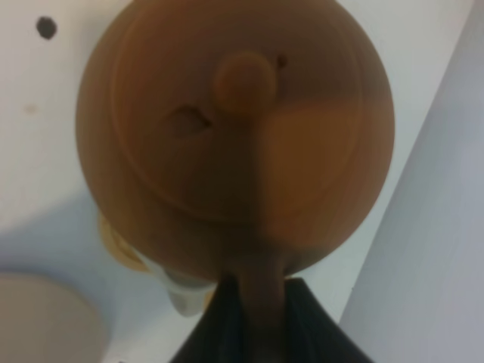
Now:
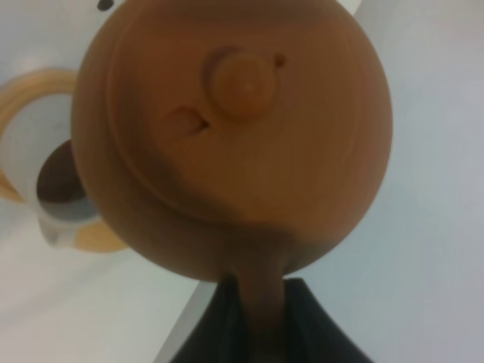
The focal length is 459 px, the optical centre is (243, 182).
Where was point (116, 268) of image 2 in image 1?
hidden
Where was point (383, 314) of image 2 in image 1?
out of view
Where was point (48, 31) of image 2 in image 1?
hidden
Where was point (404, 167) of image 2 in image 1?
out of view
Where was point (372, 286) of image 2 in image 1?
out of view
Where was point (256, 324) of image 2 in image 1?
moved
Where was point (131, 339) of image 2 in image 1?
out of view
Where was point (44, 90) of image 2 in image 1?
hidden
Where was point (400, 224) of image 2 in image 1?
out of view
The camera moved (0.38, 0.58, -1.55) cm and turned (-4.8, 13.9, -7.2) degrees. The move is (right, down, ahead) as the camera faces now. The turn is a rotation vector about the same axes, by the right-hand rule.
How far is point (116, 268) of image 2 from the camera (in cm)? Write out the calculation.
Match in image 1: hidden, so can't triangulate
Depth by eye ≈ 32.5 cm
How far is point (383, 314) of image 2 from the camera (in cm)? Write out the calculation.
Match in image 1: out of view, so can't triangulate
Depth by eye ≈ 43.8 cm
